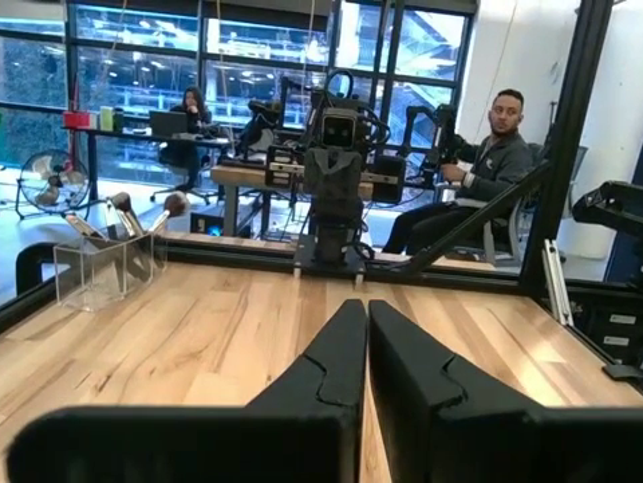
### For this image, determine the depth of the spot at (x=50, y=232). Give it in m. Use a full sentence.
In camera coordinates, the spot at (x=50, y=232) has a depth of 3.49 m.

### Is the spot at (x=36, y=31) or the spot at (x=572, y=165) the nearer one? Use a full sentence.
In this photo, of the spot at (x=36, y=31) and the spot at (x=572, y=165), the one closer to the camera is the spot at (x=572, y=165).

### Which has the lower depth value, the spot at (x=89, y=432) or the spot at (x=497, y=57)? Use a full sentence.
Comparing the spot at (x=89, y=432) with the spot at (x=497, y=57), the nearer to the camera is the spot at (x=89, y=432).

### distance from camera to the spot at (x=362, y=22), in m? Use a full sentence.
The camera sees the spot at (x=362, y=22) at a depth of 4.16 m.

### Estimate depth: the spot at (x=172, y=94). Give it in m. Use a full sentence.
The distance from the camera to the spot at (x=172, y=94) is 4.28 m.

